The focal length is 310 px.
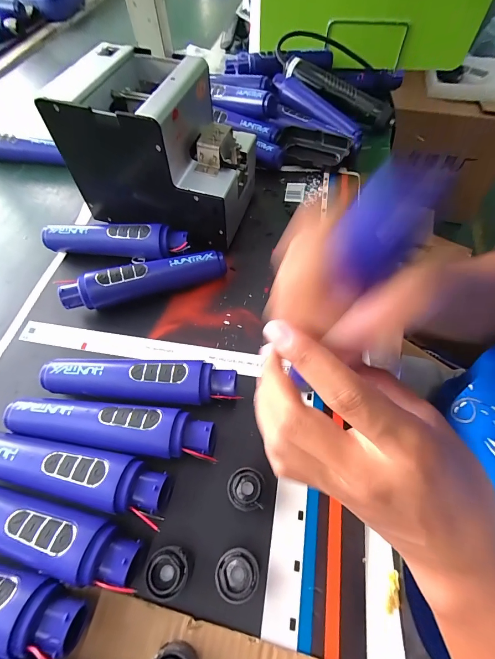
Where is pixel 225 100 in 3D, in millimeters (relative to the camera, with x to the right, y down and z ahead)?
(-35, -356, 495)

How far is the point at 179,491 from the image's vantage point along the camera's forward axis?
26.6 centimetres

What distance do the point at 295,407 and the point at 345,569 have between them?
0.161 meters

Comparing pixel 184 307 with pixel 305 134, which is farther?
pixel 305 134

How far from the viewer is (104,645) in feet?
0.673

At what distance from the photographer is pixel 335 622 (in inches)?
8.35

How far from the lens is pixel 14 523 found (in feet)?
0.697

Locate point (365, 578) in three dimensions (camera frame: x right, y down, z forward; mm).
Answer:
(86, 181, 224)

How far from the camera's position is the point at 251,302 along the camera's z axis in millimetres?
354

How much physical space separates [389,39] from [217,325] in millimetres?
679

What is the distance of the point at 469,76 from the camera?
1145mm

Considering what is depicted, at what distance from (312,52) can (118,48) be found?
0.390 m

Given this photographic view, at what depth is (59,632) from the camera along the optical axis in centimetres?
18.7

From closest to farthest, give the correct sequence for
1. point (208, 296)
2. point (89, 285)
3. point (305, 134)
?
point (89, 285) → point (208, 296) → point (305, 134)

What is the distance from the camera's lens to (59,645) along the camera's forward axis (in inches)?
7.20

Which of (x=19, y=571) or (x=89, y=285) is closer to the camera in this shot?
(x=19, y=571)

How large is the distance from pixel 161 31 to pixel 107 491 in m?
0.556

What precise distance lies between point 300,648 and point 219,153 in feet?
1.390

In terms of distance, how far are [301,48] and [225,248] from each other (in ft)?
1.473

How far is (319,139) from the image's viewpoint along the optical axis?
46.8 cm

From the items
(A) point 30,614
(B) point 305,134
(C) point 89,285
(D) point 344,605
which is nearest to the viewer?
(A) point 30,614

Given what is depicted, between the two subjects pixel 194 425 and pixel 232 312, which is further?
pixel 232 312

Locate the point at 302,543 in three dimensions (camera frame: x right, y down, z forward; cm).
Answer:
(4.2, 16.3, 23.5)
